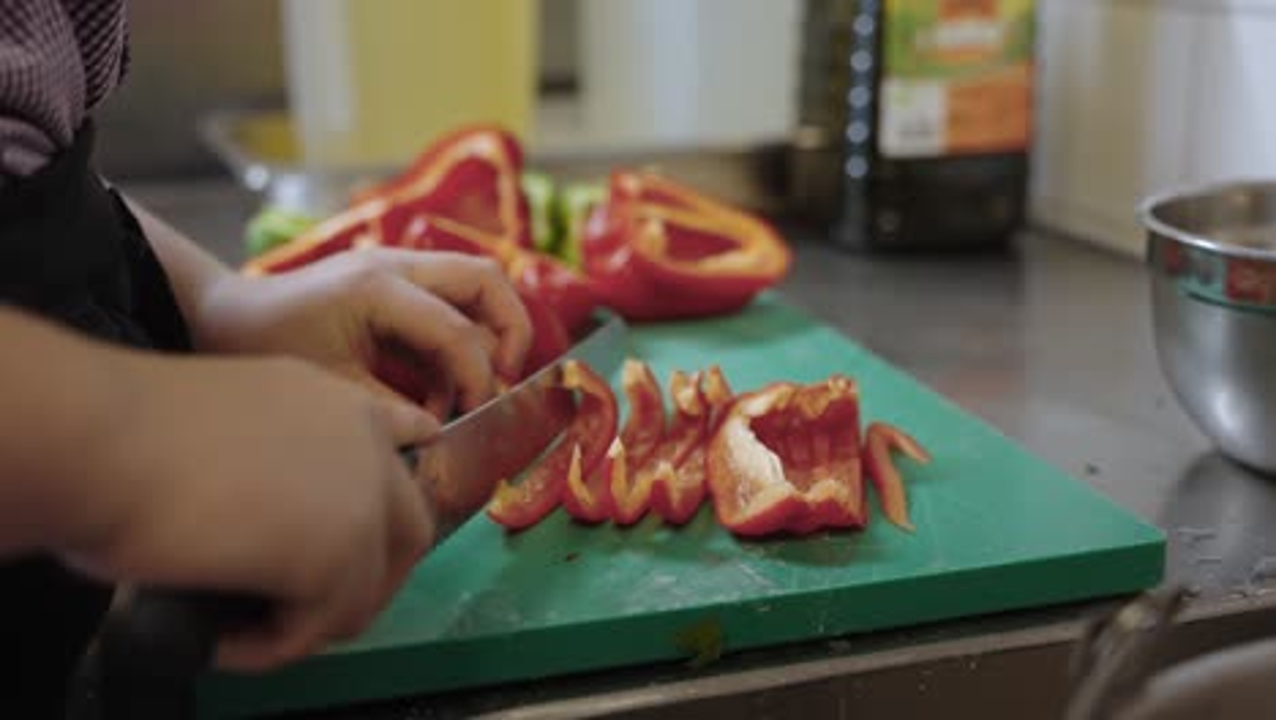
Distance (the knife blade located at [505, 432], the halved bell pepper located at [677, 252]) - 318 millimetres
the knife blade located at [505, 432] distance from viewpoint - 846 millimetres
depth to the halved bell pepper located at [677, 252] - 1148 millimetres
